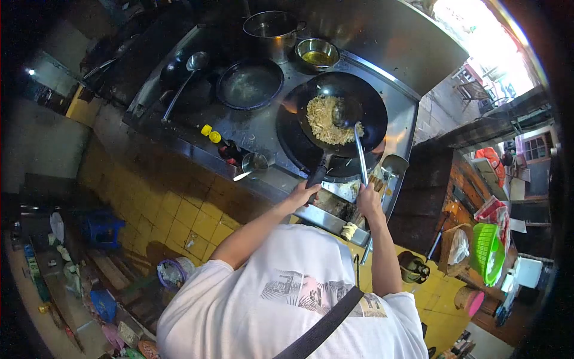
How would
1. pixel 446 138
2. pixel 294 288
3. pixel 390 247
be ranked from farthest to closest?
pixel 446 138 → pixel 390 247 → pixel 294 288

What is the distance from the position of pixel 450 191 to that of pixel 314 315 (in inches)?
33.82

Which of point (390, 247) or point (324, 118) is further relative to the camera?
point (324, 118)

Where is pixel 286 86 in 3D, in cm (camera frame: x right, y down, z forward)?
(2.2, -48.3, 77.3)

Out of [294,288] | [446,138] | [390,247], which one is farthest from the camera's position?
[446,138]

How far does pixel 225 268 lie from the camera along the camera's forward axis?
1.022 ft

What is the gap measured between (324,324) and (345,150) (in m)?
0.62

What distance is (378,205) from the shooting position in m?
0.46

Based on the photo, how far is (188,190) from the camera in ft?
4.95

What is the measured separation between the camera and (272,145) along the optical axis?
0.73 meters

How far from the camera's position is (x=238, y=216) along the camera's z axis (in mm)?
1476

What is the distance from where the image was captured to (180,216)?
4.875ft

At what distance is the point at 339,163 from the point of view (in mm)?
657

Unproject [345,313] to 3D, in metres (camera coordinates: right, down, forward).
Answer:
(0.080, 0.156, 0.183)

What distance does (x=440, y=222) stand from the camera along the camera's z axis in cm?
58.1

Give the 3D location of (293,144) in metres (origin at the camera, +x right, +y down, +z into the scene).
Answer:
(0.045, -0.179, 0.722)

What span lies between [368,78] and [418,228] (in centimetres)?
78.6

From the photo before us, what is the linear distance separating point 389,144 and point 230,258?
2.578 ft

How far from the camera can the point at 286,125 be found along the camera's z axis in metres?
0.72

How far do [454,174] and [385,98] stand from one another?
0.53m

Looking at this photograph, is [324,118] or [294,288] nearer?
[294,288]

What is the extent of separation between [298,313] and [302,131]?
62.7 centimetres
